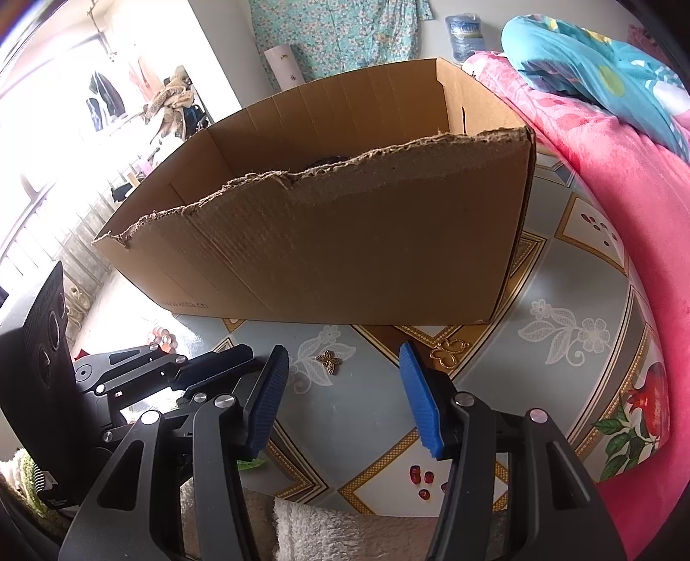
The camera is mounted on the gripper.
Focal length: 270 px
Pick the farther one: the cardboard box located at [345, 242] or the gold clasp located at [451, 351].
Answer:
the gold clasp
If I'm looking through this camera, how far away is pixel [459, 99]?
Answer:
13.6 cm
How long would a straight line from the butterfly charm located at [329, 361] to the gold clasp located at [451, 351] be?
Answer:
7.3 cm
quick check: pixel [436, 475] or pixel [539, 239] closer to cam?
Answer:
pixel [436, 475]
Estimate, in the real 3D scene, the distance from the cardboard box located at [345, 242] to pixel [539, 239].
Answer:
14.7 cm
What's the depth of the butterfly charm located at [329, 361] in this frame?
Answer:
15.8 cm
How far away does pixel [168, 272] sit from the point where this was shot?
Answer:
15.7 cm
